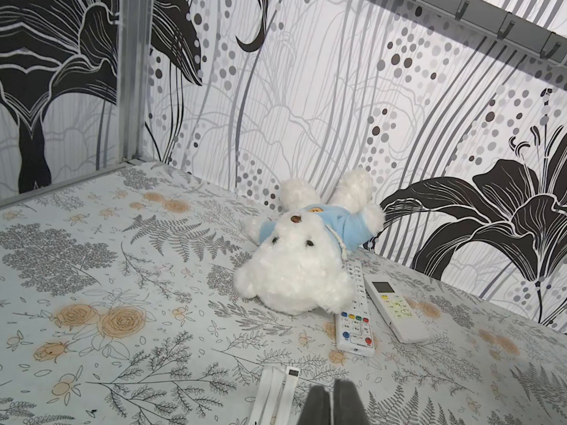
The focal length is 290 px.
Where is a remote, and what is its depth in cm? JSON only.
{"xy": [410, 329], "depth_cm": 42.1}
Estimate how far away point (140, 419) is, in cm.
23.6
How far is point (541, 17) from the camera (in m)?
0.456
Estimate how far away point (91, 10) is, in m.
0.456
